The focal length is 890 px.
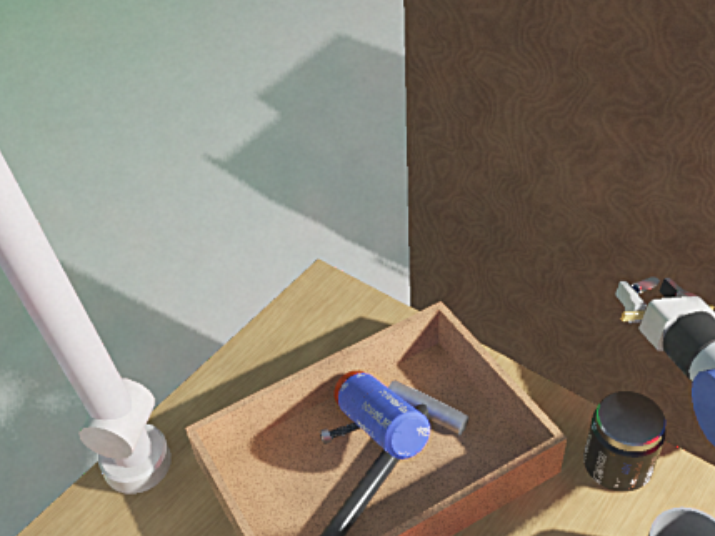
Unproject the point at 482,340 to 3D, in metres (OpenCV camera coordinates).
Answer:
(0.236, 0.138, 1.699)

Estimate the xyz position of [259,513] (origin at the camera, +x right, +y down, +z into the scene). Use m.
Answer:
(-0.121, 0.301, 1.085)

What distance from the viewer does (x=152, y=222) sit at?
9.088ft

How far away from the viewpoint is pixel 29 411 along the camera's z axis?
228.3cm

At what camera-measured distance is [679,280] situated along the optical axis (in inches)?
51.22

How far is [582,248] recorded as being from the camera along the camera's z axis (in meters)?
1.38

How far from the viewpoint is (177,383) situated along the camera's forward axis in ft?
7.62

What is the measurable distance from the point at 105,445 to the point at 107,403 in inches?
2.67

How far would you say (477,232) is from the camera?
4.974 ft

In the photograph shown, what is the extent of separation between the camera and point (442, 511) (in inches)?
39.37

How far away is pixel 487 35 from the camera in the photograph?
124.8 centimetres

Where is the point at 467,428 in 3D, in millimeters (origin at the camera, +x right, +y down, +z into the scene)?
(142, 208, 1155)

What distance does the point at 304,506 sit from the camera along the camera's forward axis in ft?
3.57
